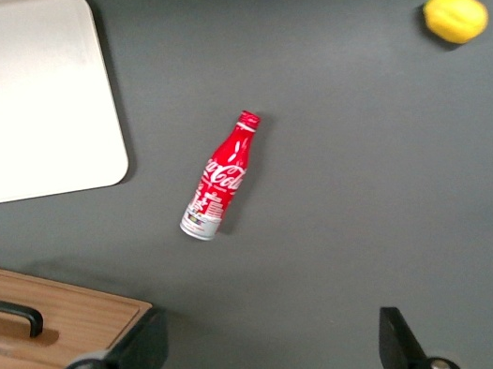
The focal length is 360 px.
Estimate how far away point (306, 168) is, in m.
0.533
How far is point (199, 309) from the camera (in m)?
0.575
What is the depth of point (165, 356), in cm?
13.8
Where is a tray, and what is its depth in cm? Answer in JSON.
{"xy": [44, 95], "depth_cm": 50.4}
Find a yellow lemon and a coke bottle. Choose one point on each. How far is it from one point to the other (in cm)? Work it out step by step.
Yellow lemon: at (456, 17), depth ~ 45.6 cm
Coke bottle: at (221, 178), depth ~ 48.3 cm
Offset in the image plane ~ 36.6 cm
Depth offset = 48.3 - 45.6 = 2.7 cm
Total distance = sqrt(offset in the image plane**2 + depth offset**2) = sqrt(36.6**2 + 2.7**2) = 36.7 cm
